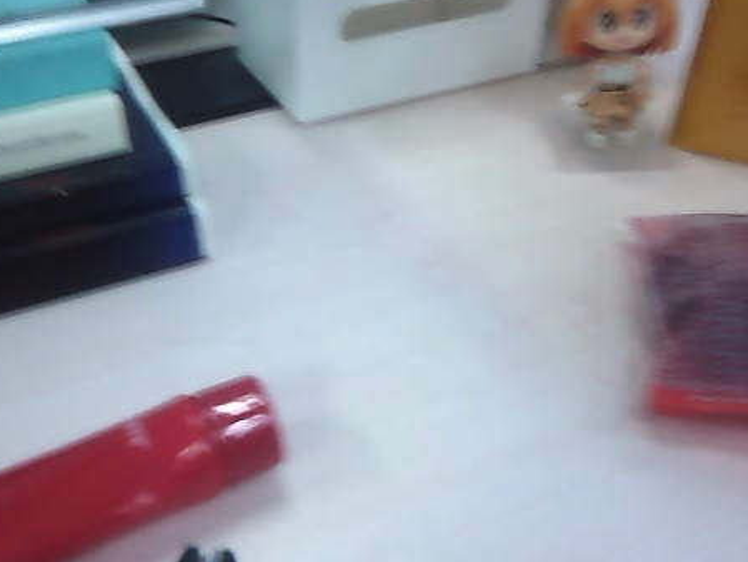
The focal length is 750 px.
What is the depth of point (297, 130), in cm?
45.6
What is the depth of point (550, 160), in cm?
41.9
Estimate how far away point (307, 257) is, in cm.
35.6
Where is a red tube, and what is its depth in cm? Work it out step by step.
Position in the image: (75, 496)
Endpoints: (43, 454), (86, 551)
Apparent size = sqrt((86 - 43)**2 + (551 - 454)**2) = 106 px
Physical size ~ 3.3 cm
Distance from the camera = focal length * physical size / apparent size = 750 * 3.3 / 106 = 23.3 cm
